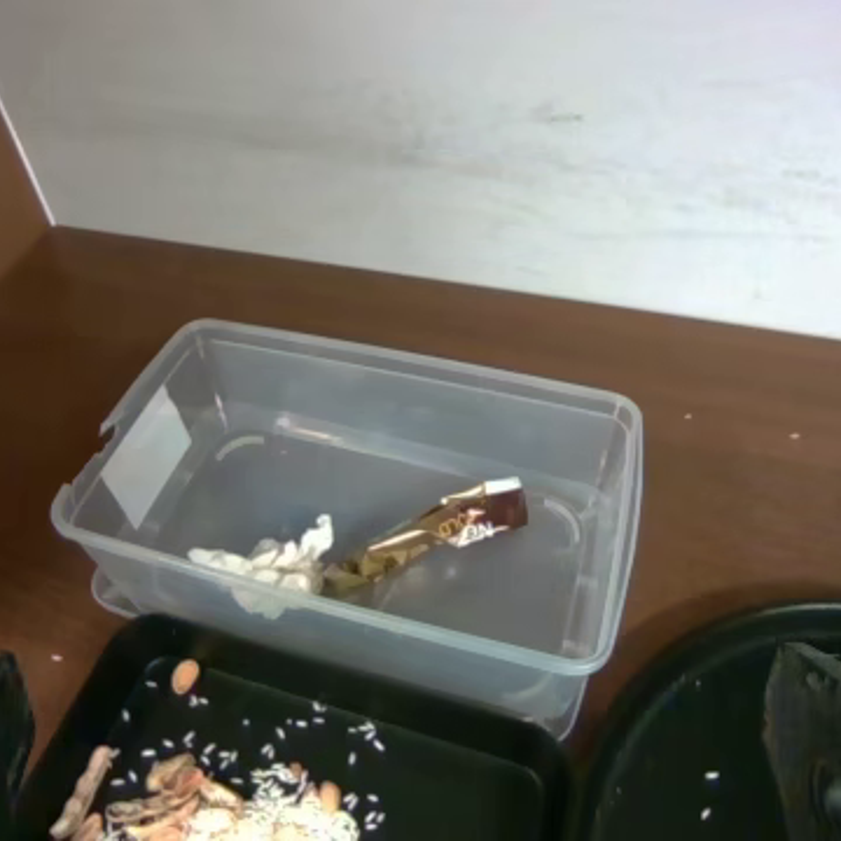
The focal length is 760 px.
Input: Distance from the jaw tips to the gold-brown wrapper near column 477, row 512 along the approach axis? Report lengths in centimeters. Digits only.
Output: 35.2
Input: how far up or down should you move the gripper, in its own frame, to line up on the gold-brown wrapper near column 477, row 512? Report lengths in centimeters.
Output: down: 20.1
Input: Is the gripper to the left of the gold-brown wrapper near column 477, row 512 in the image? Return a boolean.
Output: true
